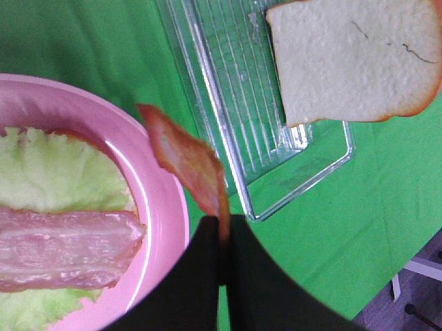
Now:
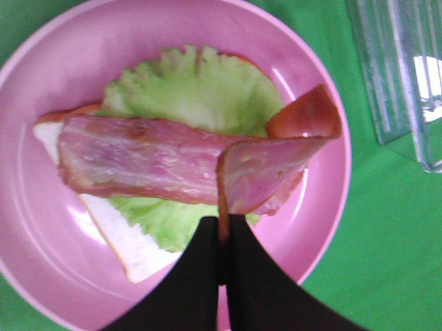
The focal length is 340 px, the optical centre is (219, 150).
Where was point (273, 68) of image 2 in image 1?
[110, 143]
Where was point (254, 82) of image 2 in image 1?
[87, 157]
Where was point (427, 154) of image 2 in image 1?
[251, 208]
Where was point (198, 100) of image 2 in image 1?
[23, 180]
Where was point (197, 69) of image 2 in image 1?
[20, 149]
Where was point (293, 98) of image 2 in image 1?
[132, 169]
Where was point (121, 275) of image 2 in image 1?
out of view
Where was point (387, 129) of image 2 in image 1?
[227, 189]
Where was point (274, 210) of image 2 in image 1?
[114, 281]
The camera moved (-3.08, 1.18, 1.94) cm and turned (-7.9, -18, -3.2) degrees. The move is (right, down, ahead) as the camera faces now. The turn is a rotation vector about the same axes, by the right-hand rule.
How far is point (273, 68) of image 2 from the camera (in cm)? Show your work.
Same point in image 1: (110, 143)
Lens distortion: small
With the camera's turn undone = (110, 143) rotated by (7.9, 18, 3.2) degrees = (222, 94)
Disparity in x = 222 - 273 = -51 px
Pixels from centre = 222 - 219 = 3 px
Depth = (focal length * move right - pixels from centre * move ahead) / disparity = (340 * (-3.08) - 3 * 1.94) / (-51) = (-1047.2 - 5.82) / (-51) = -1053.02 / (-51) = 20.6 cm
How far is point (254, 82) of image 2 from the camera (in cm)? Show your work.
Same point in image 1: (87, 157)
Lens distortion: small
With the camera's turn undone = (87, 157) rotated by (7.9, 18, 3.2) degrees = (201, 107)
Disparity in x = 201 - 254 = -53 px
Pixels from centre = 201 - 219 = -18 px
Depth = (focal length * move right - pixels from centre * move ahead) / disparity = (340 * (-3.08) - (-18) * 1.94) / (-53) = (-1047.2 - (-34.92)) / (-53) = -1012.28 / (-53) = 19.1 cm
